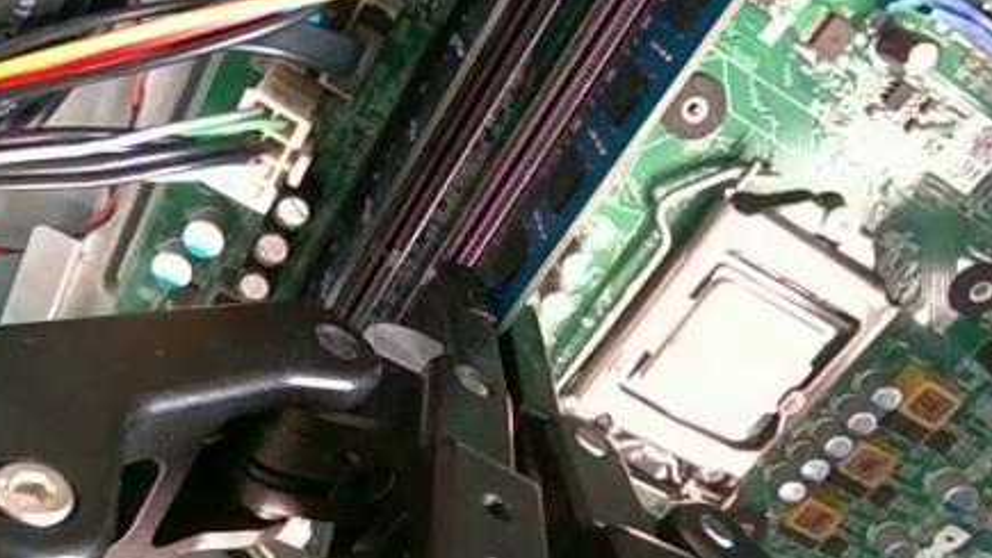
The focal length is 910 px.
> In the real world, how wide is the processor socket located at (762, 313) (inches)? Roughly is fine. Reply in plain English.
A gripper closing on the processor socket located at (762, 313) needs an opening of about 2 inches.
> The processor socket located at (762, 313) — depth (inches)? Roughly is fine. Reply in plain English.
The distance between the camera and the processor socket located at (762, 313) comes out to 7 inches.
